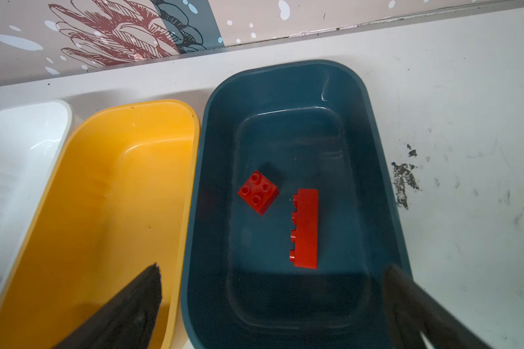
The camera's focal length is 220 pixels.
Compared with the red lego near (x=307, y=198), the jaws are further to the left in the image.
To place the white tub near (x=15, y=155) at the red lego near (x=307, y=198), the robot would have to move it horizontally to the right in the image.
In terms of distance from the viewer, the white tub near (x=15, y=155) is, compared with the red lego near (x=307, y=198), farther.
